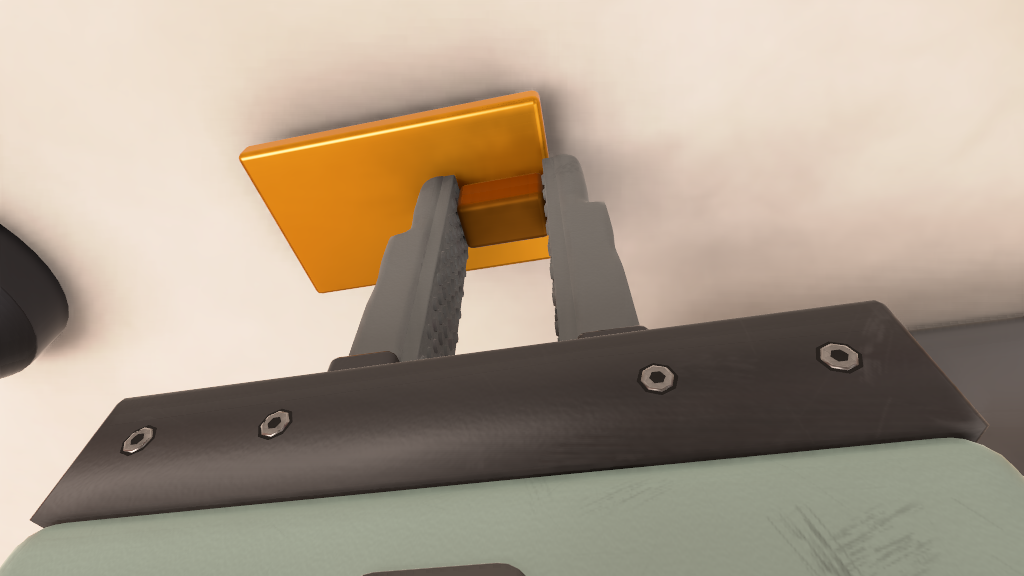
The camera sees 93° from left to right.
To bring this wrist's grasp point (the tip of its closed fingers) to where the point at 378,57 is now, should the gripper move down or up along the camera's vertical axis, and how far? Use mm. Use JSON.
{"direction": "up", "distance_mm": 38}

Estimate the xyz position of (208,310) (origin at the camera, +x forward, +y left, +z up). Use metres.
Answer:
(0.207, 0.128, -0.009)

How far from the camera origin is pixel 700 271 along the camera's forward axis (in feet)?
0.631

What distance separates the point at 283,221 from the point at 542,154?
0.085m

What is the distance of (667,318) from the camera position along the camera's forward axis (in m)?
0.209

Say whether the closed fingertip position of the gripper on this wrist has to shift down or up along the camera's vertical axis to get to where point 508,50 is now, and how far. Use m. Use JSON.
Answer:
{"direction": "up", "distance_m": 0.040}

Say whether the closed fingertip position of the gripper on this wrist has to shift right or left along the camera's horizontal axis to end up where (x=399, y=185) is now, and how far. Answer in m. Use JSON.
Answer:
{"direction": "left", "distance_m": 0.032}

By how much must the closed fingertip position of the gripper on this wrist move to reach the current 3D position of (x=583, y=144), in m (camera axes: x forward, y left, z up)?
(0.009, -0.025, 0.018)

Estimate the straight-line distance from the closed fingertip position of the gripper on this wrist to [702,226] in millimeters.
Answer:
78

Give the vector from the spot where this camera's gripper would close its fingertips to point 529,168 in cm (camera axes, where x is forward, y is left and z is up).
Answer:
(-0.5, -0.7, 0.7)

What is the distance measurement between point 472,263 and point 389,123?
5.2 cm

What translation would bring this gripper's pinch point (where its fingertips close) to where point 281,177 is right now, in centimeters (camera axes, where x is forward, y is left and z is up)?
(-0.3, 6.7, 0.5)

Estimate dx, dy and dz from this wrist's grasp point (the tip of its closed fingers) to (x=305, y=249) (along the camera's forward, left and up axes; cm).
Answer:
(1.4, 6.7, -1.5)

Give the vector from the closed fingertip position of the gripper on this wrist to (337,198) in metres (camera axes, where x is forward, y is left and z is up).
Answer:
(0.002, 0.052, -0.001)

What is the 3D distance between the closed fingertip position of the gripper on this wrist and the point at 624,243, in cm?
5.7

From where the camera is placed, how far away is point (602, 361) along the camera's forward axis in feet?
0.208

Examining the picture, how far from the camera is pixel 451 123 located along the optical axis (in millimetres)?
136

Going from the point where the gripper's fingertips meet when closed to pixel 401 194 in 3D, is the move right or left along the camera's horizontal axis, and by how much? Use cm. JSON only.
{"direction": "left", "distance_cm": 3.2}

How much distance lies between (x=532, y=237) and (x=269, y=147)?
81 millimetres

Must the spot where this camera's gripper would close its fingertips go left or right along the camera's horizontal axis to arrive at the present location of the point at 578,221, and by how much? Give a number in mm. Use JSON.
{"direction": "right", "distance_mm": 17}
